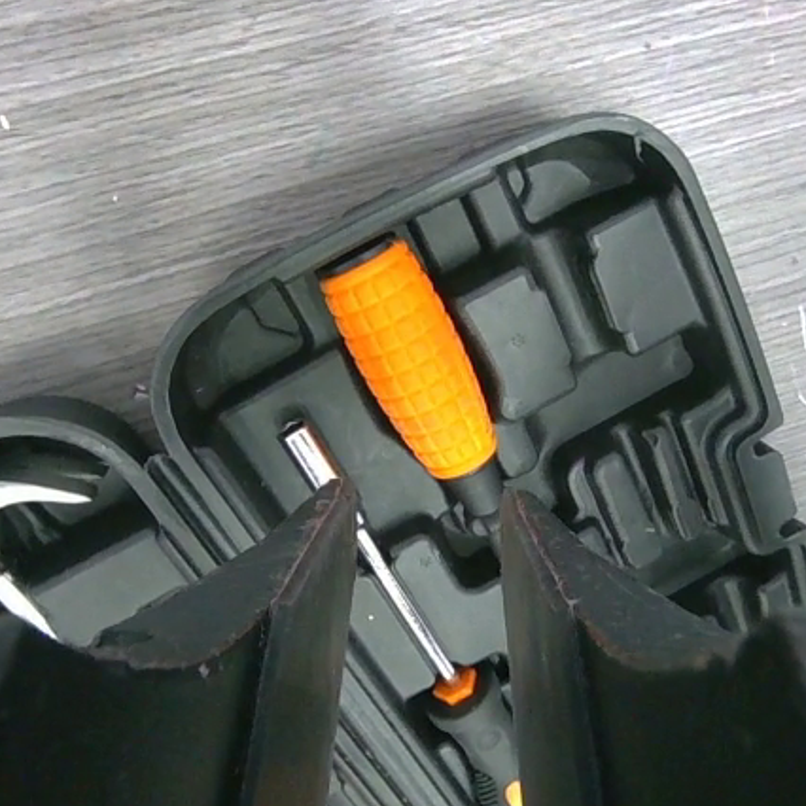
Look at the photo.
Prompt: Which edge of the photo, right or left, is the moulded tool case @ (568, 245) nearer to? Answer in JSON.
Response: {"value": "right"}

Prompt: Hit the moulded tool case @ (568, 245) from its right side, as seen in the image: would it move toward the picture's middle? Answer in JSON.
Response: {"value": "yes"}

